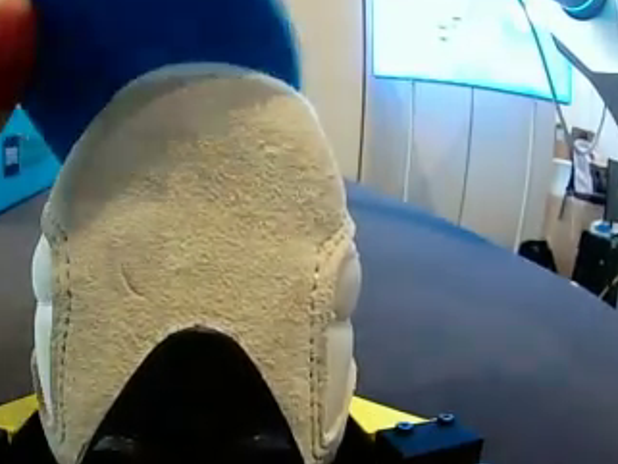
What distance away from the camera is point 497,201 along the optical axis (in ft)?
8.752

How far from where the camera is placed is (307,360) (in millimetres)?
83

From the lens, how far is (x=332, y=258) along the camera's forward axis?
0.088 meters

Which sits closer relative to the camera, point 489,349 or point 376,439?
point 376,439

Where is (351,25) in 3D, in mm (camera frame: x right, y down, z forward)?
(302, -1148, 2105)

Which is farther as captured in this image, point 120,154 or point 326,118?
point 326,118

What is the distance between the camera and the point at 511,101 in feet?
8.028

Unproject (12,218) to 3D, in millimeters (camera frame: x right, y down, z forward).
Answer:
(-344, -18, 386)

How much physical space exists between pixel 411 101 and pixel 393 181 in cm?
48.8

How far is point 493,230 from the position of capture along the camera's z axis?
8.961 ft

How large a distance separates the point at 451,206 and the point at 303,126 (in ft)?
8.964

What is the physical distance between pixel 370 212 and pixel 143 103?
53.8 cm

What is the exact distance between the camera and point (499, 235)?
2749 millimetres

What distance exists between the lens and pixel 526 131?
251.3 centimetres

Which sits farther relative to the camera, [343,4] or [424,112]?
[424,112]

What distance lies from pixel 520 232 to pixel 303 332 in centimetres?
266.5

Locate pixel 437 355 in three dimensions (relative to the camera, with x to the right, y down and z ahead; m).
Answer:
(0.077, 0.068, 0.220)

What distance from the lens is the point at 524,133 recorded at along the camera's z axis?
2527mm

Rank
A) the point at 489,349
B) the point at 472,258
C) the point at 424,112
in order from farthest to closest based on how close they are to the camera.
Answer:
the point at 424,112 > the point at 472,258 > the point at 489,349

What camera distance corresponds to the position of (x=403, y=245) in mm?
441

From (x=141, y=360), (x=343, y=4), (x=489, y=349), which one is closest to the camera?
(x=141, y=360)

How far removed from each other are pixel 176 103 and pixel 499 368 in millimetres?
218

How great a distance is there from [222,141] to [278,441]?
6.1 cm
